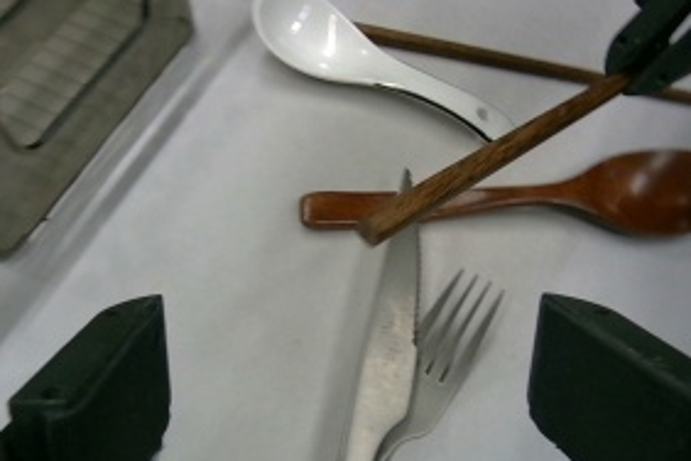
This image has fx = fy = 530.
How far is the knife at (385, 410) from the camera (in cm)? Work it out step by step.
Actual size: about 1.8 cm
Edges: (353, 402), (403, 415)
Size in pixels = sqrt((403 - 353)^2 + (415 - 402)^2) = 52 px
Distance from the camera = focal length * actual size / size in pixels = 530 * 1.8 / 52 = 18.3 cm
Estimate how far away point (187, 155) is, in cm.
23.7
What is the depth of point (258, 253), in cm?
21.9
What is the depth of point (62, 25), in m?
0.194
